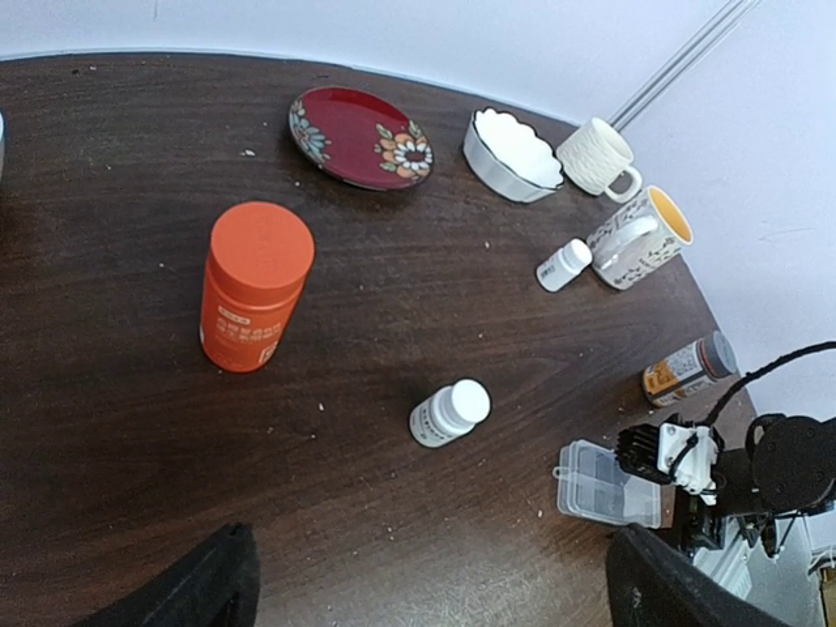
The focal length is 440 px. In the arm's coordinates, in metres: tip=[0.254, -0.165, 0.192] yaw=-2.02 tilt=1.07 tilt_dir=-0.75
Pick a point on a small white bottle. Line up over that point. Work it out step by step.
Small white bottle: pixel (457, 408)
Going straight down, the gripper lands at: (290, 561)
Offset right in the picture ~ 0.081 m
Offset up in the picture ~ 0.097 m
Picture right, in the arm's axes = (cos(yaw), sin(yaw)) = (cos(-2.02), sin(-2.02)) = (-0.434, -0.901)
Picture up, in the arm's axes = (-sin(yaw), cos(yaw)) = (0.901, -0.434)
Move = offset right * picture right + offset up * picture up = 0.081 * (-0.434, -0.901) + 0.097 * (0.901, -0.434) = (0.052, -0.115) m
Target = tip + move = (0.254, -0.165) + (0.052, -0.115) = (0.306, -0.280) m
Distance to move = sqrt(0.052**2 + (-0.115)**2) = 0.126 m
Already lined up (within 0.02 m)? 0.126 >= 0.02, so no
